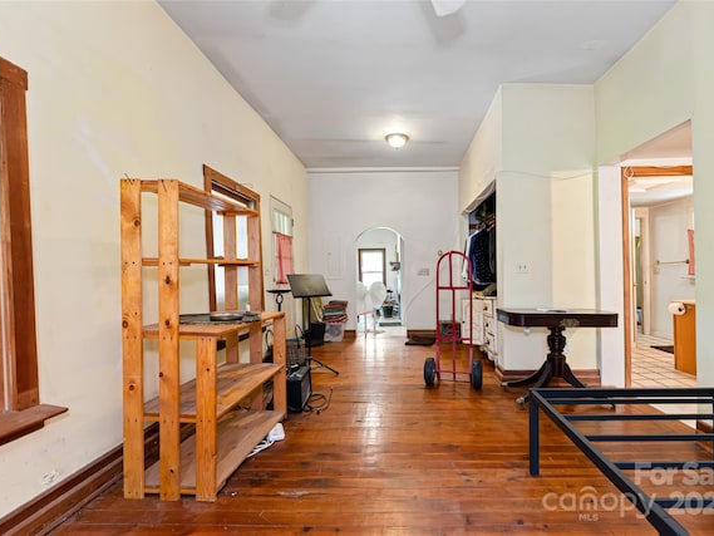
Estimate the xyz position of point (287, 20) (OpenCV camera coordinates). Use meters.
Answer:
(-0.51, -1.84, 2.57)

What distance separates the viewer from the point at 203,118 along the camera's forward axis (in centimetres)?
297

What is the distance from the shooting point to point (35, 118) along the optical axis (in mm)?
1587

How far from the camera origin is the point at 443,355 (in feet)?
16.8

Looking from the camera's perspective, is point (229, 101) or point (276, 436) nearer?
point (276, 436)

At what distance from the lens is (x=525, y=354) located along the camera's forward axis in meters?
3.62

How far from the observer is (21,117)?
4.97ft

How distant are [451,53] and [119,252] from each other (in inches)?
117

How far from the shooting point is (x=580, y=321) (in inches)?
114

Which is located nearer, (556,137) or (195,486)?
(195,486)

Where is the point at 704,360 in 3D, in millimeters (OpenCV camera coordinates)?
(2337, 624, 2268)

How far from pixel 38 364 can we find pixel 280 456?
1.41 m

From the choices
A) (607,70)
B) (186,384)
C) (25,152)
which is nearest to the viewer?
(25,152)

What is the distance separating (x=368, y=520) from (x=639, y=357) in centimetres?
493

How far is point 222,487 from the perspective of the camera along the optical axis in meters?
1.94

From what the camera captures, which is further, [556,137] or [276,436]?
[556,137]

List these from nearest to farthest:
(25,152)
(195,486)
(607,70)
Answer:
1. (25,152)
2. (195,486)
3. (607,70)

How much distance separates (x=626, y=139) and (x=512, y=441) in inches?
110

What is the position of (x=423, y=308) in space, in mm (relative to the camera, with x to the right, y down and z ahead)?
(1268, 760, 6474)

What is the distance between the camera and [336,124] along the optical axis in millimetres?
4553

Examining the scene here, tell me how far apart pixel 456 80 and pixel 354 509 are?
145 inches

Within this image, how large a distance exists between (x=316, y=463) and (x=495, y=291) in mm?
3210

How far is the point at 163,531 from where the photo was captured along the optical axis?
1619 millimetres
